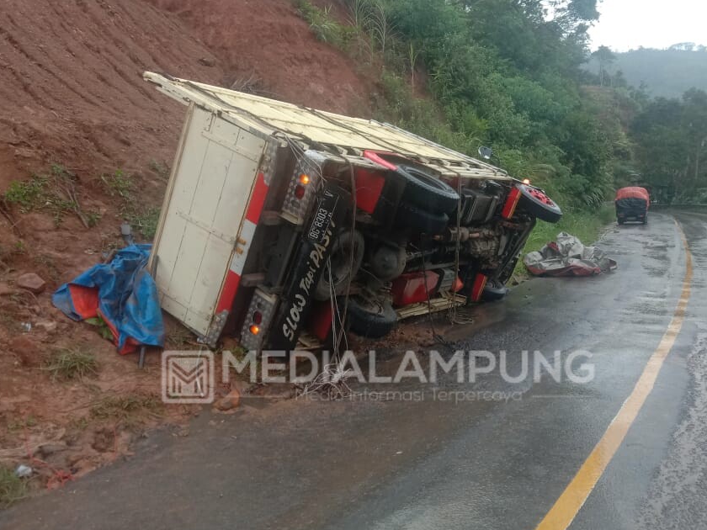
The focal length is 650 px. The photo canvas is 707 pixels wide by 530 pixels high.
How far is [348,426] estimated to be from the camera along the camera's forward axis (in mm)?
4670

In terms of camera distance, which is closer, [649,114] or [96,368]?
[96,368]

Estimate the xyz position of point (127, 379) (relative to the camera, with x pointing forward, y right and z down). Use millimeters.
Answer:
(5055, -1722, 874)

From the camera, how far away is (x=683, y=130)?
4146 centimetres

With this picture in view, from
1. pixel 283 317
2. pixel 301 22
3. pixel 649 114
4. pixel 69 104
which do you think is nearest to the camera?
pixel 283 317

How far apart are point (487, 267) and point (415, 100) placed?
970 centimetres

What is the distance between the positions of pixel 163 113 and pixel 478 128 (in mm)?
11539

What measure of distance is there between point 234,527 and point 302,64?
12.1 metres

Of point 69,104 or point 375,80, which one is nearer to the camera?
point 69,104

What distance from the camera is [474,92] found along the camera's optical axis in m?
20.4

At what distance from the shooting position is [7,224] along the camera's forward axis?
6.13 meters

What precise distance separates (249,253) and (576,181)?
72.8 feet

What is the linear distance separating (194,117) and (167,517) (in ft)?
11.3

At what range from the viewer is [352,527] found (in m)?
3.40

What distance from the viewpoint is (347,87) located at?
1477 cm

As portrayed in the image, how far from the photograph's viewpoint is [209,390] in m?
5.12

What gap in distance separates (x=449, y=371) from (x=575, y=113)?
2291cm

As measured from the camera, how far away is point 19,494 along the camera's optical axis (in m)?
3.63

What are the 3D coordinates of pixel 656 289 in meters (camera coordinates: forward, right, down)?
(10.42, 4.93, 0.40)

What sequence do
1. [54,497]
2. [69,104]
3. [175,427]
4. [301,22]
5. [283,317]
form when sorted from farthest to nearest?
[301,22] → [69,104] → [283,317] → [175,427] → [54,497]

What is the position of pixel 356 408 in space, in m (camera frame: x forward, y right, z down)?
(5.00, 0.03, 1.10)

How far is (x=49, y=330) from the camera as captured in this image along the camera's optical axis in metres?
5.25

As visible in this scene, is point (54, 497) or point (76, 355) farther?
point (76, 355)
